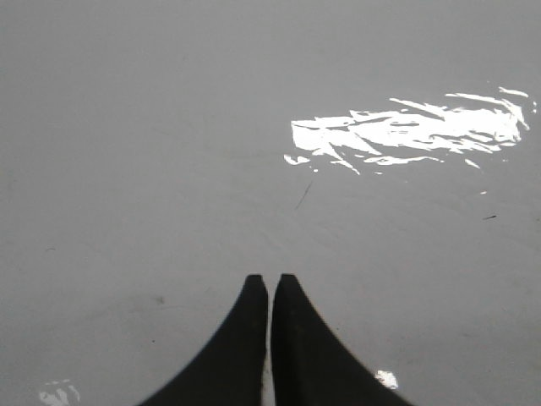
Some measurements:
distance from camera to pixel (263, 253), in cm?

19.7 cm.

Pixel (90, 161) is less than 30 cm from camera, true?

yes

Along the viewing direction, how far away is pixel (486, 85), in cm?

Maybe 23.3 cm.

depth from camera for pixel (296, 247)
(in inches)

Around 7.8 in.

